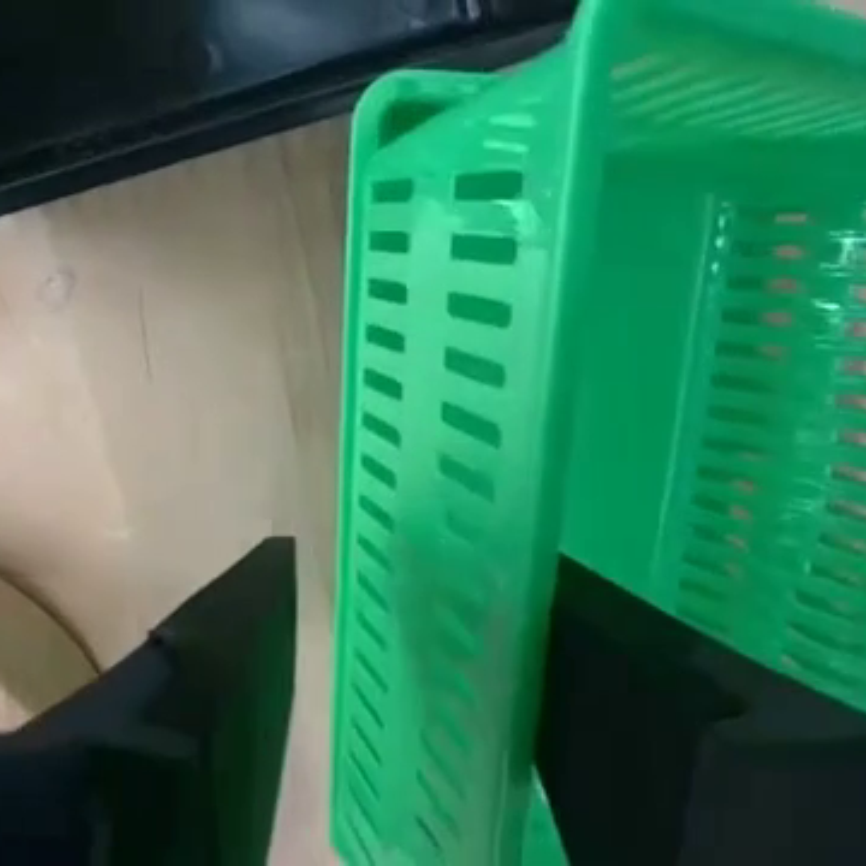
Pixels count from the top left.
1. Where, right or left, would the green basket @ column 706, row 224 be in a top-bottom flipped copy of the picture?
right
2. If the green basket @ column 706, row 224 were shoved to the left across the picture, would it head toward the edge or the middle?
the middle
